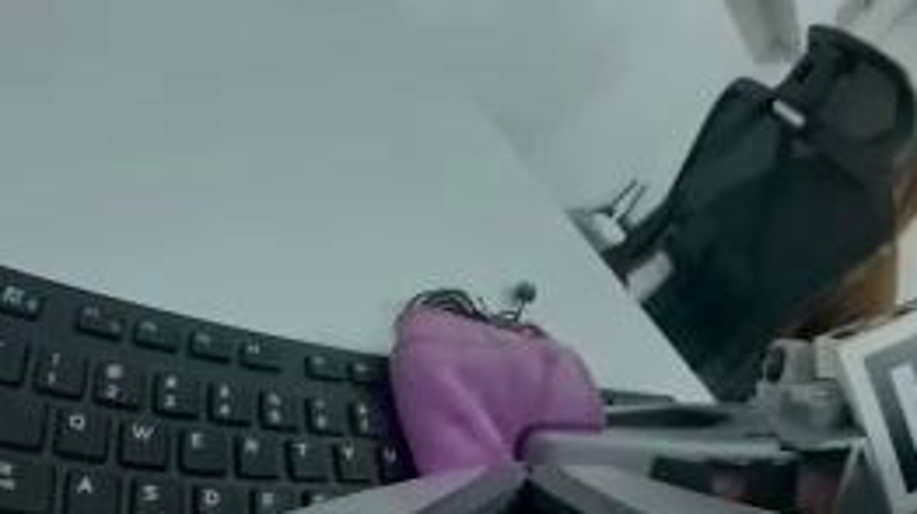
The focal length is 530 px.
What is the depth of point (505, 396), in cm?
21.9
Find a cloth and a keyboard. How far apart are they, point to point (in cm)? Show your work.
Cloth: pixel (474, 389), depth ≈ 21.8 cm
Keyboard: pixel (99, 428), depth ≈ 12.9 cm
Difference in the image plane ≈ 10.9 cm
Depth difference = 21.8 - 12.9 = 8.9 cm
Straight-line distance = √(difference in the image plane² + depth difference²) = √(10.9² + 8.9²) = 14.1 cm
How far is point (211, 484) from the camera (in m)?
0.143
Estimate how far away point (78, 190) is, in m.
0.195
